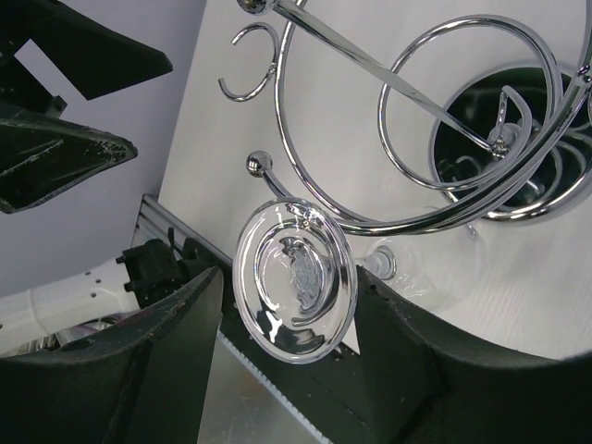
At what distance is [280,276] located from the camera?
16.3 cm

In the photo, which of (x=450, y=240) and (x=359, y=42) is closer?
(x=450, y=240)

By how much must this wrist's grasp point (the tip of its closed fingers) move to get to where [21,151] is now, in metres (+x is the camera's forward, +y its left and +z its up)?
(0.041, 0.142, 0.059)

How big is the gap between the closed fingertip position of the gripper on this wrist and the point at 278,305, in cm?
2.1

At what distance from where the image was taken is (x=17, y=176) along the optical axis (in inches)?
7.90

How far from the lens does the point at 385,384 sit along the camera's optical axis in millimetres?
97

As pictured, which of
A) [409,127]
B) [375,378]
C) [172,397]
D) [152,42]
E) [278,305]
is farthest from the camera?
[152,42]

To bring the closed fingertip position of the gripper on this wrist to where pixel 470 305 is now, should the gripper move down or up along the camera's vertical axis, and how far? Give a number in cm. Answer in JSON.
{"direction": "down", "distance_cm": 5.7}

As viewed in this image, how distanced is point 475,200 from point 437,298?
0.873 feet

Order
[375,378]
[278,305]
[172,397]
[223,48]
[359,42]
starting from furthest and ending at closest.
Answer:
1. [223,48]
2. [359,42]
3. [278,305]
4. [375,378]
5. [172,397]

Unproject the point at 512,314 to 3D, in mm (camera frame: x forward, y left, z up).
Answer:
(321, -194, -80)

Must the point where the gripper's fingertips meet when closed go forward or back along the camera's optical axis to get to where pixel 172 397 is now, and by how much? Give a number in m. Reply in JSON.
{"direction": "back", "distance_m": 0.063}

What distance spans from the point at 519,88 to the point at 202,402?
34.6 centimetres

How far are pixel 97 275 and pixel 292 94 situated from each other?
36.3 cm

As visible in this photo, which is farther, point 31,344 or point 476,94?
point 31,344

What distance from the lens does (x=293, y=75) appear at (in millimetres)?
516

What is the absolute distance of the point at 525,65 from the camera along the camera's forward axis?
314 mm

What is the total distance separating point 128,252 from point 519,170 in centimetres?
49.7

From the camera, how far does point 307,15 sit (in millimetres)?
121

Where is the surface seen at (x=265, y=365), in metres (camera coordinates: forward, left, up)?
(0.516, 0.043, -0.201)

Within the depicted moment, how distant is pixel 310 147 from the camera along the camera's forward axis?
0.488 m

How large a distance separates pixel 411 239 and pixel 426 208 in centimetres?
3.6

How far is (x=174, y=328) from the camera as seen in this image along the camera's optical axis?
86 millimetres

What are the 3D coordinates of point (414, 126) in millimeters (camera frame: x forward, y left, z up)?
(392, -129, 107)

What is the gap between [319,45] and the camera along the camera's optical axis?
48.6 centimetres

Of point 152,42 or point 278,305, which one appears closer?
point 278,305

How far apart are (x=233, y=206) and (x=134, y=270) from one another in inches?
7.08
